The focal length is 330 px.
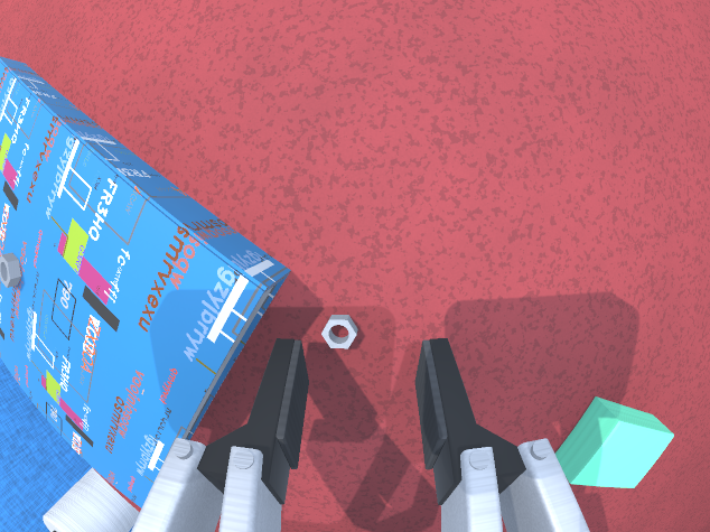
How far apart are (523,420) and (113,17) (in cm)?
24.8

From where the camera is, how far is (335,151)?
95 millimetres

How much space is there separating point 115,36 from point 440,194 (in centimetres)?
15.3

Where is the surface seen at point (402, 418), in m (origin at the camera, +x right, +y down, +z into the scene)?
(0.017, 0.055, 0.109)

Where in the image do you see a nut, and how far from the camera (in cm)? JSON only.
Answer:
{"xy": [336, 339], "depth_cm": 10.3}

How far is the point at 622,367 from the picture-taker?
0.325 feet

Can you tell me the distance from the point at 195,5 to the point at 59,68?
0.289 ft

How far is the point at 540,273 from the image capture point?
0.315 feet

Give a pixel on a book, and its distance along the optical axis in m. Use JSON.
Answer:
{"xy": [112, 286], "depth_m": 0.084}

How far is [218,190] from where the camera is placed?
3.94 inches

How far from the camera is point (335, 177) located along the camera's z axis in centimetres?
9.6

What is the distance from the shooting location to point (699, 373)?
0.096m

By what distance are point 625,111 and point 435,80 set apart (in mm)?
75

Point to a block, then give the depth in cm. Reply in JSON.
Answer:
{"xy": [613, 446], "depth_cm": 8.4}

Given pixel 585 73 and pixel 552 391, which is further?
pixel 552 391

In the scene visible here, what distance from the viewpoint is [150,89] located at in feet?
0.312

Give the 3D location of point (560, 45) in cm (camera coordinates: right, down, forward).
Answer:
(7.2, -7.7, 8.0)

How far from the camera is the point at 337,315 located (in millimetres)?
103
